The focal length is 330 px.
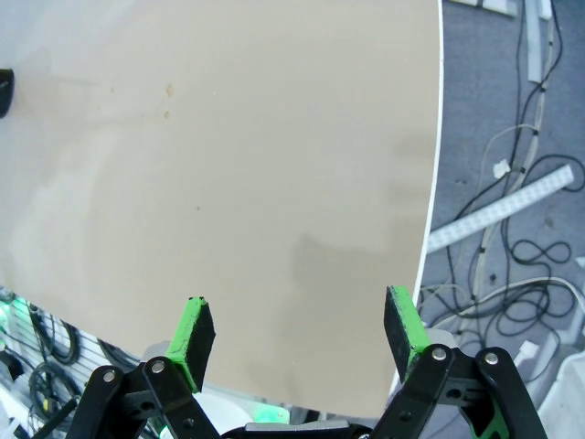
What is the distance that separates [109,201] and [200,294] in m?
0.137

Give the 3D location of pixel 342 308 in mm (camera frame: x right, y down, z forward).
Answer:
(40, 68, 264)

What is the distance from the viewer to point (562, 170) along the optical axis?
890 mm

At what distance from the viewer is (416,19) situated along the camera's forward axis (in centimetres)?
20.3

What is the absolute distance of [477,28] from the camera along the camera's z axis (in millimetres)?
832

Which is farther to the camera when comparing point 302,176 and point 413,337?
point 302,176

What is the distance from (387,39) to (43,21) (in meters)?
0.446

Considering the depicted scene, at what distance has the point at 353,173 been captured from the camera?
240 millimetres

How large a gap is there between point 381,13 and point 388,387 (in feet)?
1.028

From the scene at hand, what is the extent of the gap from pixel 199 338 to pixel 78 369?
728 mm

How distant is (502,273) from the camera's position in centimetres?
102.9

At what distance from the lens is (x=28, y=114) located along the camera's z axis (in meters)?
0.326

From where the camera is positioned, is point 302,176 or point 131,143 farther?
point 131,143

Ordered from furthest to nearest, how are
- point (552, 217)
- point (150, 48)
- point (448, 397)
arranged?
point (552, 217)
point (150, 48)
point (448, 397)

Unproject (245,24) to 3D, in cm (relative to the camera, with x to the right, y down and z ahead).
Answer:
(-3.9, -16.6, 23.7)

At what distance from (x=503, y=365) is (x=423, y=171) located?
0.167 meters

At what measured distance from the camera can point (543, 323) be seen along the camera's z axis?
1008 millimetres

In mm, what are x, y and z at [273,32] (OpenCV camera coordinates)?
(-15, -154, 233)

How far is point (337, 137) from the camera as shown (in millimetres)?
238

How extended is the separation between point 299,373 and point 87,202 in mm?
285

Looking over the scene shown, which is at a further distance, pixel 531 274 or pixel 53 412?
pixel 531 274

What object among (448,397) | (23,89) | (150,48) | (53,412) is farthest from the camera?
(53,412)

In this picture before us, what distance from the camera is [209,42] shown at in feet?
0.811
